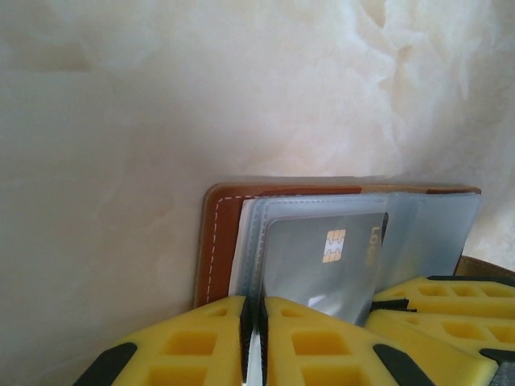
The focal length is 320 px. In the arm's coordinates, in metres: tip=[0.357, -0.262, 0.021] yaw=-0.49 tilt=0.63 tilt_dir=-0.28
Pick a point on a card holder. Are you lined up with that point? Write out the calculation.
Card holder: at (218, 242)
Where the gripper would land if it went straight down: (253, 310)
Gap right in the image: about -0.010 m
Gap up in the image: about 0.024 m
Image right, in the arm's axes = (cos(yaw), sin(yaw)) = (cos(-0.49), sin(-0.49)) = (0.882, -0.471)
Image up, in the arm's axes = (-sin(yaw), cos(yaw)) = (0.471, 0.882)
Move = gap right * image right + gap up * image up = -0.010 * (0.882, -0.471) + 0.024 * (0.471, 0.882) = (0.002, 0.026) m
Target = tip + move = (0.357, -0.262) + (0.002, 0.026) = (0.359, -0.236) m
Length of the move = sqrt(0.002^2 + 0.026^2) = 0.026 m
Lined up (within 0.02 m)? 0.026 >= 0.02, so no
